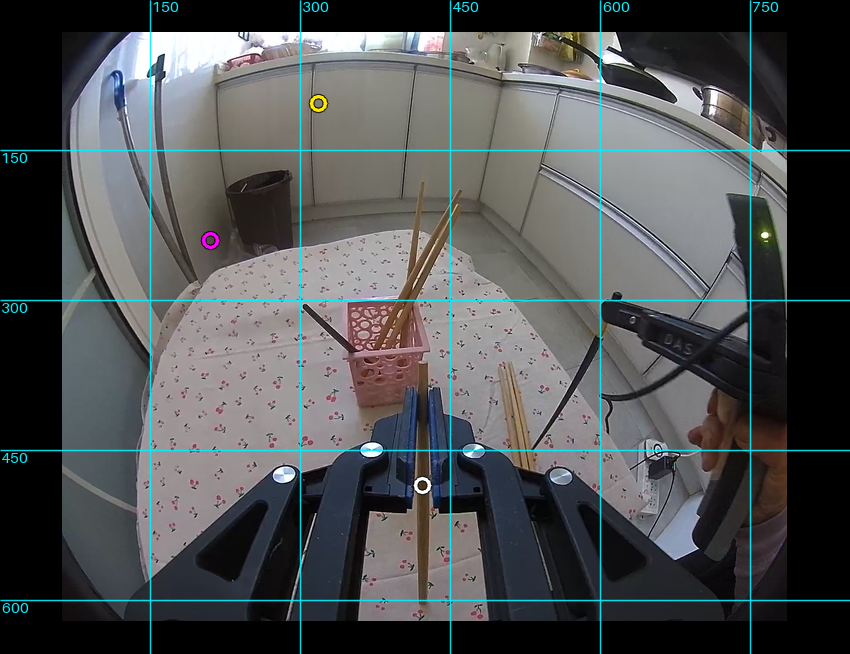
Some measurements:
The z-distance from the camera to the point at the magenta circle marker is 756 millimeters.
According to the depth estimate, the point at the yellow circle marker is 766 millimeters from the camera.
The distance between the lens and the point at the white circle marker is 122 millimeters.
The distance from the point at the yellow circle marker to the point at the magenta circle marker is 662 millimeters.
